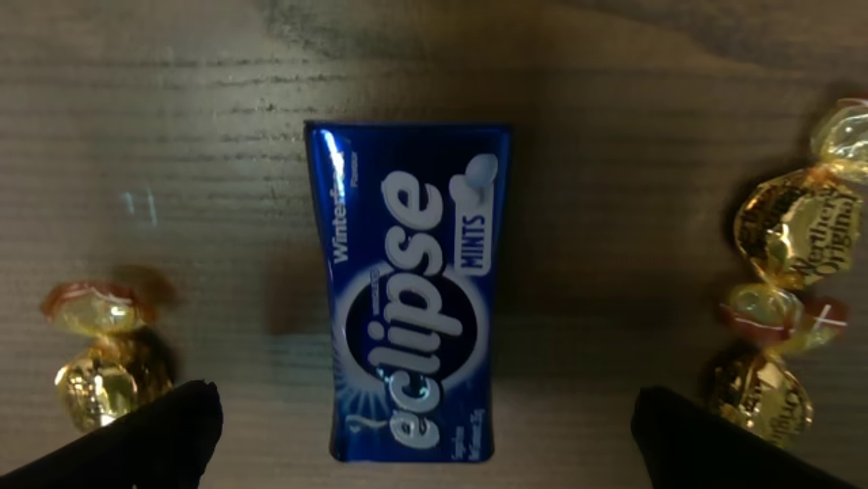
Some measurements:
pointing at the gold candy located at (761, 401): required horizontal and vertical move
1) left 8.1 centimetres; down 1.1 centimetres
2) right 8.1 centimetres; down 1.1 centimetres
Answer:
2
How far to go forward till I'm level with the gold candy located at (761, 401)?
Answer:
0.6 centimetres
